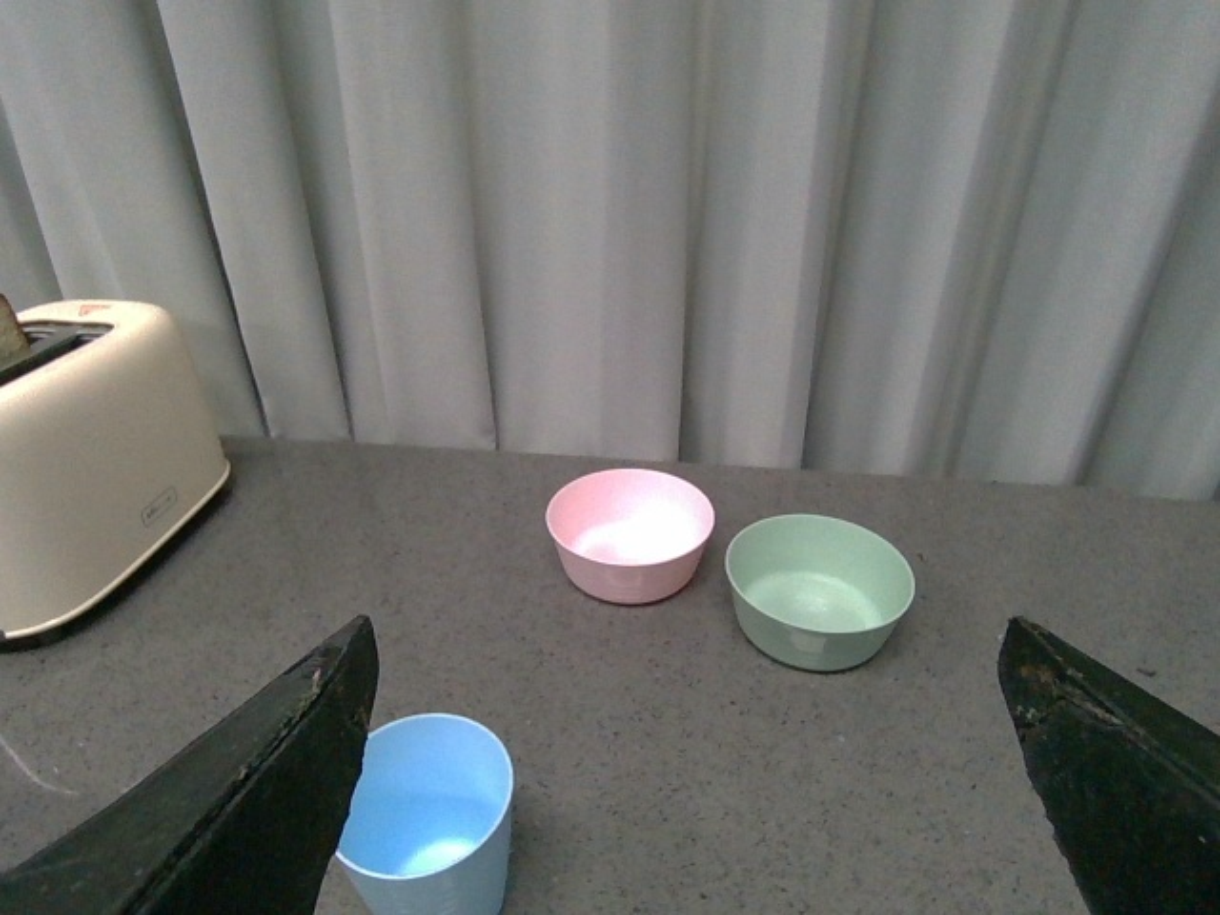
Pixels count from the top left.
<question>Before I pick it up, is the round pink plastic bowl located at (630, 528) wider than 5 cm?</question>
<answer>yes</answer>
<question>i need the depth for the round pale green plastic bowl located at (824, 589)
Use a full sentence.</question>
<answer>Measured from the camera, the round pale green plastic bowl located at (824, 589) is 52.9 cm away.</answer>
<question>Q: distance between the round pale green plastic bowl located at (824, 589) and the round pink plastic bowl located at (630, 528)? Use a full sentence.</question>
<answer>The round pale green plastic bowl located at (824, 589) and the round pink plastic bowl located at (630, 528) sit about 15.4 cm from each other.</answer>
